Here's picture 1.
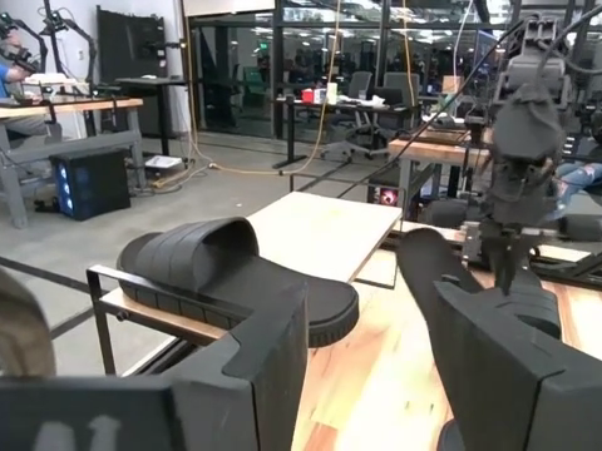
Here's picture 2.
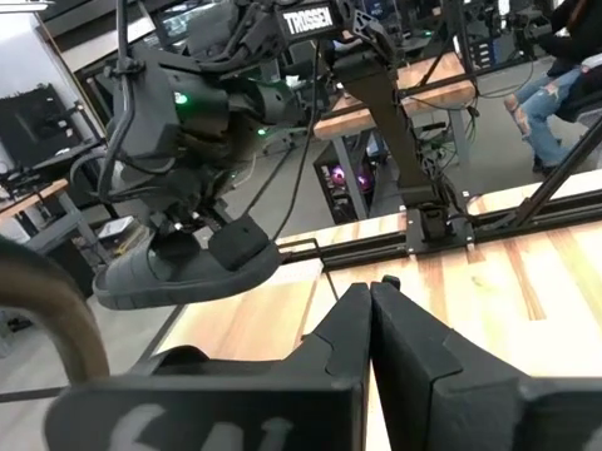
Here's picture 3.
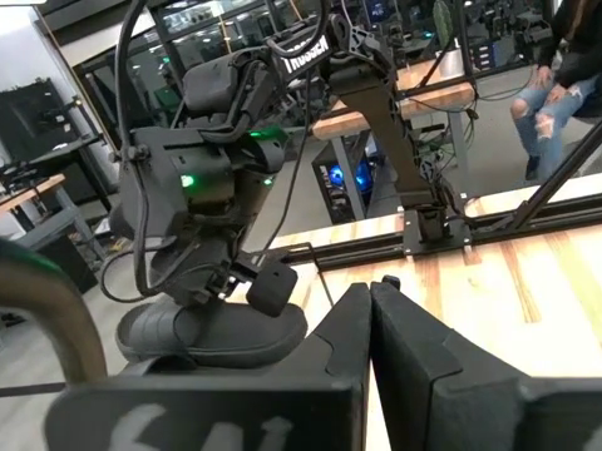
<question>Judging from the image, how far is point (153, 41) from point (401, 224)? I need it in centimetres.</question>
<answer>481</answer>
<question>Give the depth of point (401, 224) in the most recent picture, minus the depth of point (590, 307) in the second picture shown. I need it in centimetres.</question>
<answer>37</answer>
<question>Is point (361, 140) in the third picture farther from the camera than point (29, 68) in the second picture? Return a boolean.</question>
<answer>false</answer>
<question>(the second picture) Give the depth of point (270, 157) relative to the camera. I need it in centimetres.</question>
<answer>509</answer>
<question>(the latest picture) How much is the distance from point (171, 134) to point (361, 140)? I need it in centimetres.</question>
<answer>264</answer>
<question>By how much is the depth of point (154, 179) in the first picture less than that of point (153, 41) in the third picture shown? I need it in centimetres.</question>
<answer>65</answer>
